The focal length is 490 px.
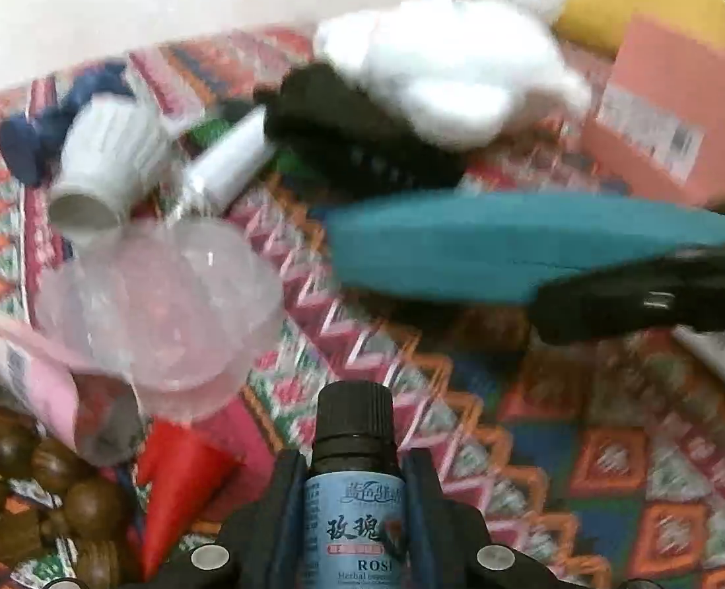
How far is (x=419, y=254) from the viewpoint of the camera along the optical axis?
0.534 feet

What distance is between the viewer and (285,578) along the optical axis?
70mm

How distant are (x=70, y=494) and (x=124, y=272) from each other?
3.97 inches

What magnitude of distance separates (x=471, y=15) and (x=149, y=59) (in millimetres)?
324

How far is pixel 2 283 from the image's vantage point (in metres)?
0.192

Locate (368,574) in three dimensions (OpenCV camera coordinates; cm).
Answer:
(0.1, 5.1, 8.1)

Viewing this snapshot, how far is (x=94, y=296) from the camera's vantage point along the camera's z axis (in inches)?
7.14

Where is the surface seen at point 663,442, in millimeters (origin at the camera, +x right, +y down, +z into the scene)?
(123, 58, 168)

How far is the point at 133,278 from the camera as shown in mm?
189

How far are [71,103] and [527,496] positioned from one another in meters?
0.320

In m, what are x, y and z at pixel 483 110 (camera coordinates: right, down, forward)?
(0.068, -0.105, 0.263)

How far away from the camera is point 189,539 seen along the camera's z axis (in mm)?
127

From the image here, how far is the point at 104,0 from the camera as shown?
0.472 m

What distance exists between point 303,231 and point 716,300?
0.181 metres

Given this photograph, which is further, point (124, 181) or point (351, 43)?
point (351, 43)

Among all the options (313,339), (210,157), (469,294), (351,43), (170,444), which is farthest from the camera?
(351,43)

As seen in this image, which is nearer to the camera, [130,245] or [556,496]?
[556,496]

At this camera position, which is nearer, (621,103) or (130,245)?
(130,245)

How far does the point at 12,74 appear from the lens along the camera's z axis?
0.460 metres

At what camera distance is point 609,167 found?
0.339 m

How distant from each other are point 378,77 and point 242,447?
23.0 cm

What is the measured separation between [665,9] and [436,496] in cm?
91.4

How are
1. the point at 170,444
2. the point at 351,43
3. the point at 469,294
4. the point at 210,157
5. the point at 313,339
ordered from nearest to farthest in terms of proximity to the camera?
the point at 170,444 < the point at 469,294 < the point at 313,339 < the point at 210,157 < the point at 351,43
